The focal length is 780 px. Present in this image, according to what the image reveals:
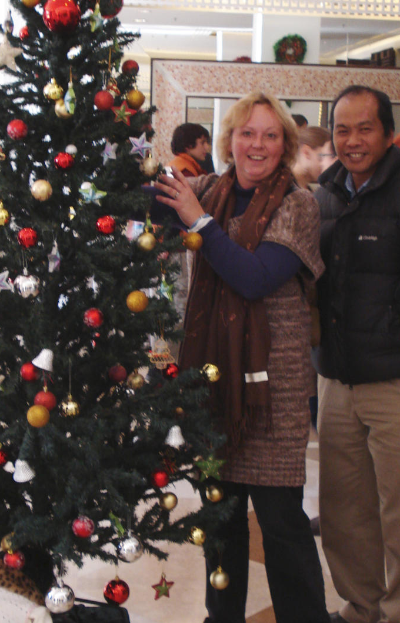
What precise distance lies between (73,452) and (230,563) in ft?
2.52

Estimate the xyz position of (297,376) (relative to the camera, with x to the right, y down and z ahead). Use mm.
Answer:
(261, 174, 2086)

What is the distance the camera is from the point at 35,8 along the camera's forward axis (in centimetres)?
181

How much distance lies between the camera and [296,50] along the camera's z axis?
28.6ft

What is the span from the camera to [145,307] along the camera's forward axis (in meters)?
1.78

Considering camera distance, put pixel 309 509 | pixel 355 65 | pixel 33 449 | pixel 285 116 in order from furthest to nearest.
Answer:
pixel 355 65 > pixel 309 509 > pixel 285 116 > pixel 33 449

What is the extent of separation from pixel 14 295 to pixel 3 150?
0.33 meters

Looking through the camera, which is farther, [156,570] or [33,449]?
[156,570]

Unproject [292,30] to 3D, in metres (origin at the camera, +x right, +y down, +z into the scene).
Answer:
(1.03, -3.16, 8.73)

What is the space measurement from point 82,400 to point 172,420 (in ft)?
0.76

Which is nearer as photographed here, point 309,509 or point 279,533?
point 279,533

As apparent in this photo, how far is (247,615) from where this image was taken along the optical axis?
8.32ft

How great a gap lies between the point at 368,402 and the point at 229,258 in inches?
24.0

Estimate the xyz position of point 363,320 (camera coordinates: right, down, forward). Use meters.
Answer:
(0.45, 0.02, 2.13)

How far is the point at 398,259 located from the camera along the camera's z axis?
2111mm

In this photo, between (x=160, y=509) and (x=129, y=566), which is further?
(x=129, y=566)

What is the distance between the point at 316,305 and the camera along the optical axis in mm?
2292

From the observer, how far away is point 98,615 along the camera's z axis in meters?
2.18

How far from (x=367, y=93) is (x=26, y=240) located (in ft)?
3.43

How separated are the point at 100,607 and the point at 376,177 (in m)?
1.43

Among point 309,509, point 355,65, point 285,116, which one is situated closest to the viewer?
point 285,116

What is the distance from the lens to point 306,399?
82.9 inches

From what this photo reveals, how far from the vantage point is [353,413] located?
88.8 inches
